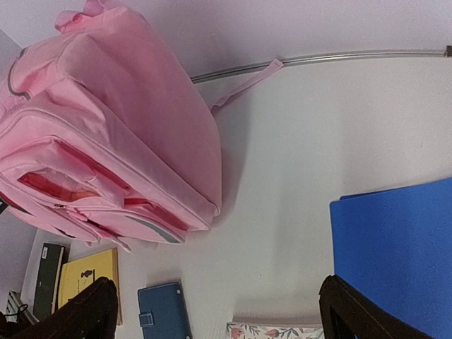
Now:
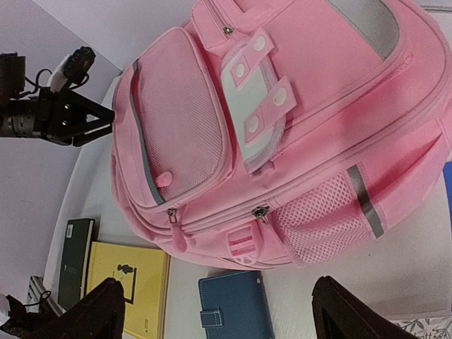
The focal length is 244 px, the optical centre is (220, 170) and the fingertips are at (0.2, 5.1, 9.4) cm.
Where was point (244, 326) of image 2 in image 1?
[169, 326]
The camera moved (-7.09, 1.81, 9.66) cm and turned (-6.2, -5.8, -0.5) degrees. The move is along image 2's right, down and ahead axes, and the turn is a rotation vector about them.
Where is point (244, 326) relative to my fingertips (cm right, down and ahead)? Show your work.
In image 1: (169, 326)
Lens distortion: too large to triangulate
Estimated depth: about 23.0 cm
Right of the camera: about 2.5 cm
Down from the camera: about 17.3 cm
Offset = (right, down, depth) - fingertips = (2.5, 17.3, 23.0) - (0.2, 5.1, 9.4) = (2.3, 12.2, 13.6) cm
If I closed now, would that point be between the fingertips? no
